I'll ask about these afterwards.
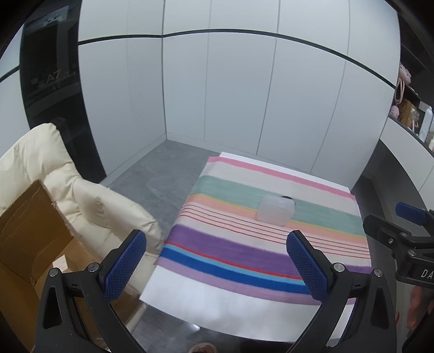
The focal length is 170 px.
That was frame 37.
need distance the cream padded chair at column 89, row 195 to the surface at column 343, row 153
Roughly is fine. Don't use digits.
one hundred forty-four centimetres
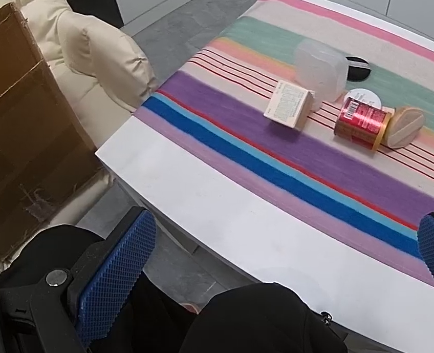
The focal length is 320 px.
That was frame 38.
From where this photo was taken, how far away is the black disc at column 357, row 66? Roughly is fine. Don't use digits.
forty-four centimetres
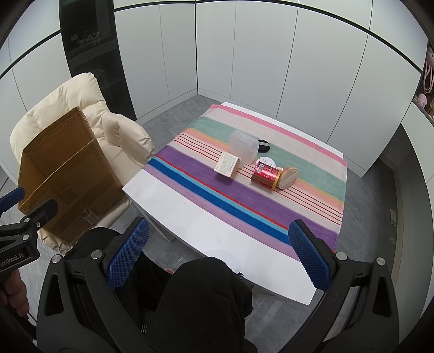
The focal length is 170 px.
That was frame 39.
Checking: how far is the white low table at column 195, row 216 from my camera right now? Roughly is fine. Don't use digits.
thirty-seven centimetres
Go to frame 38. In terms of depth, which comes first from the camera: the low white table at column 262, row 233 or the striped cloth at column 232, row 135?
the low white table
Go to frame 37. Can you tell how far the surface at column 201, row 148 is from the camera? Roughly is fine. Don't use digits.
one hundred fifty centimetres
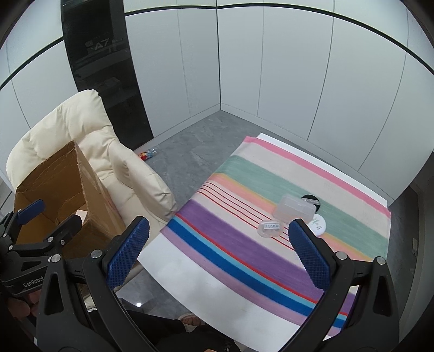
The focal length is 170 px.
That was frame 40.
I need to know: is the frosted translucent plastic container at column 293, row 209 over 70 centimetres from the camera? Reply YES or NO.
NO
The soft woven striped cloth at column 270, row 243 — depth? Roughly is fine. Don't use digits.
thirty-two centimetres
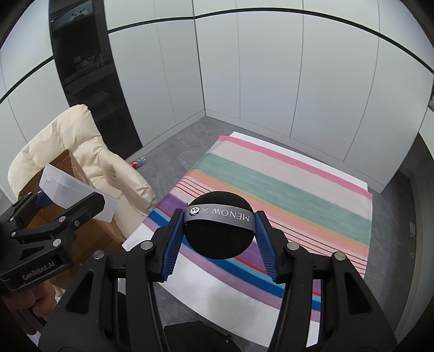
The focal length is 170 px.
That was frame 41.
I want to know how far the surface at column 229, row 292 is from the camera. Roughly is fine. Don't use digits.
twenty-six centimetres
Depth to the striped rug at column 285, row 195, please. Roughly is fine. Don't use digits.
forty-one centimetres
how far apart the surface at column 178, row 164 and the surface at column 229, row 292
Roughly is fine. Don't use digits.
one hundred three centimetres
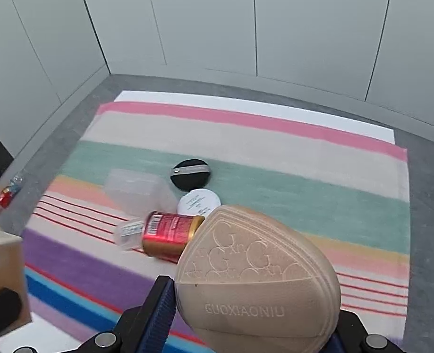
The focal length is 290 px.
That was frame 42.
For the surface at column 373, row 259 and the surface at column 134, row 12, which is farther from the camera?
the surface at column 134, row 12
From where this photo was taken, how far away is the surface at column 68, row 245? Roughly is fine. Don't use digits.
thirty-seven centimetres
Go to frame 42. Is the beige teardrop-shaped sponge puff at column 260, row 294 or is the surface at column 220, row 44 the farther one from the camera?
the surface at column 220, row 44
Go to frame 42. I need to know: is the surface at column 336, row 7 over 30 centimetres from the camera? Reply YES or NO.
YES
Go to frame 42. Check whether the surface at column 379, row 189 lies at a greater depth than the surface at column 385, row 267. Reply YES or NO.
YES
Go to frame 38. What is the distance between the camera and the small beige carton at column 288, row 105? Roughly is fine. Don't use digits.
thirty-eight centimetres
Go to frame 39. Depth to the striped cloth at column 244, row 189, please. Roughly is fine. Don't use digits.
forty-two centimetres
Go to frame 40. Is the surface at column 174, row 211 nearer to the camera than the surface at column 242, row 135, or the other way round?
the surface at column 174, row 211
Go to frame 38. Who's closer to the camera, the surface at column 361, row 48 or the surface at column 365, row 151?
the surface at column 365, row 151
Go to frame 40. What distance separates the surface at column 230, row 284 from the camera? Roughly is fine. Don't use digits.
twenty-seven centimetres
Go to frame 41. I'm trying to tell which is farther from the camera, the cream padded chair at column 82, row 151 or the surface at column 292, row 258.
the cream padded chair at column 82, row 151
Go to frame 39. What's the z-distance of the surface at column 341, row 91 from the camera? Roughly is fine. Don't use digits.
seventy-nine centimetres
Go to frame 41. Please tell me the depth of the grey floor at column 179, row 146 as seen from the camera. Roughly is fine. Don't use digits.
one hundred thirty-five centimetres
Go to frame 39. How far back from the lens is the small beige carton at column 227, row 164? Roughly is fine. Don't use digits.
thirty-nine centimetres
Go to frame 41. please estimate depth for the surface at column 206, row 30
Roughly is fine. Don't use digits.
one hundred one centimetres
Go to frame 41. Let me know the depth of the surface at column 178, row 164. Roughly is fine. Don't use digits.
one hundred twenty-one centimetres
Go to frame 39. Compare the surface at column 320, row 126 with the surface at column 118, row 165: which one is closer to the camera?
the surface at column 118, row 165
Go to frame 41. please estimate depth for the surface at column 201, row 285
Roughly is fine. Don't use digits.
twenty-eight centimetres
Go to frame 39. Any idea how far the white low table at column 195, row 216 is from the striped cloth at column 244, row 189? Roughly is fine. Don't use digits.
fourteen centimetres
